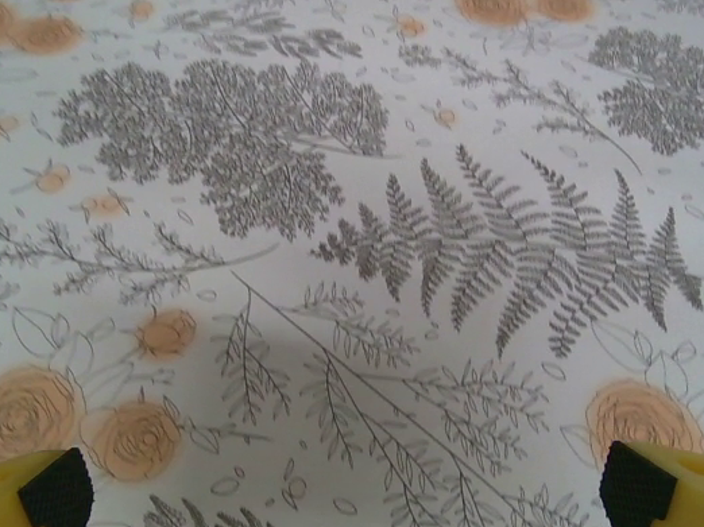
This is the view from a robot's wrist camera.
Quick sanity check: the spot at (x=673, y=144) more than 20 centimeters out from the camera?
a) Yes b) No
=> a
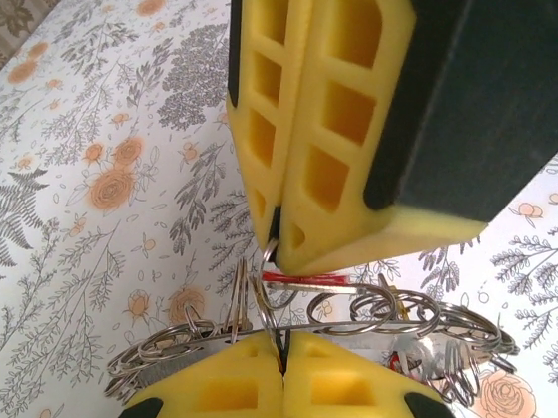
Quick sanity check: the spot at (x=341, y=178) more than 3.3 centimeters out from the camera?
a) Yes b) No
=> a
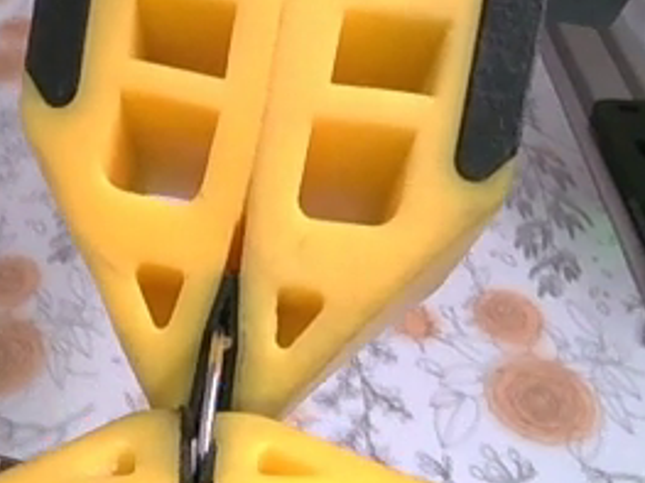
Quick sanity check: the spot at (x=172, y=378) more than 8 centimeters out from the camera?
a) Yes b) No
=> a
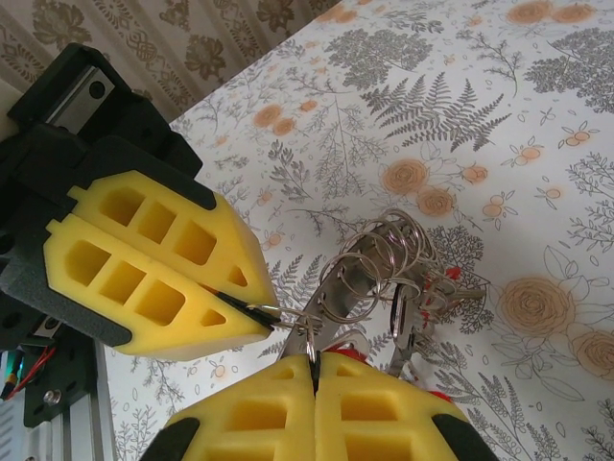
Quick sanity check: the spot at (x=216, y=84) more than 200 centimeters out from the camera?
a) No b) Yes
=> a
